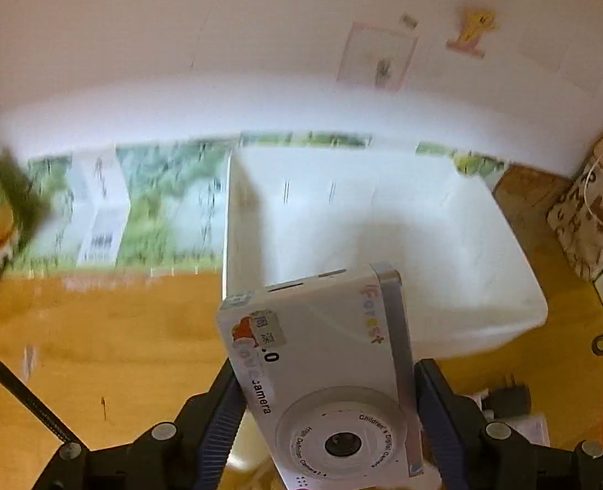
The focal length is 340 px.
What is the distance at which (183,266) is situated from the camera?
0.362 meters

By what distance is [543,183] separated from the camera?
0.445 m

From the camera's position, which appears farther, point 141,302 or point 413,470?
point 141,302

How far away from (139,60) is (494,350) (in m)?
0.491

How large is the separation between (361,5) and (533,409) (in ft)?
1.509

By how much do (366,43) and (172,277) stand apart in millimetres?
313

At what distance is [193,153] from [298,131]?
0.121m

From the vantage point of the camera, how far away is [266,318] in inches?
3.74

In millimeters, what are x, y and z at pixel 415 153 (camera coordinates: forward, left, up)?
(396, -140, 116)

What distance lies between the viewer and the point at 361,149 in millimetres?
383

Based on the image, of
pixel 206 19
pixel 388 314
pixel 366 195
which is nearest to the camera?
pixel 388 314

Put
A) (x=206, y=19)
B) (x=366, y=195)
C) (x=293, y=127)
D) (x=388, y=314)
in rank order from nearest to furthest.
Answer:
(x=388, y=314)
(x=206, y=19)
(x=293, y=127)
(x=366, y=195)

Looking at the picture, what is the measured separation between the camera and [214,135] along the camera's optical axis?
353 mm

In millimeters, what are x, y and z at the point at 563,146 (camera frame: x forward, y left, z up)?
(384, -386, 161)

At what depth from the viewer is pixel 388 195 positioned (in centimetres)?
43.9

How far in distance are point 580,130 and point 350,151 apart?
35.9 centimetres

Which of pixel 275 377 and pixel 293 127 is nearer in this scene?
pixel 275 377

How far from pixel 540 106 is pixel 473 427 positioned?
43.8cm

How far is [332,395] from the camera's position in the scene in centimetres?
9.6

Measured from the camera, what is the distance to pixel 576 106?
326 millimetres

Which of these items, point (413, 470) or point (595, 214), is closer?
point (413, 470)

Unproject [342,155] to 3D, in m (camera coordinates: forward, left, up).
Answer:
(0.386, -0.047, 0.105)

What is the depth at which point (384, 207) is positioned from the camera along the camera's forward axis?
447 mm
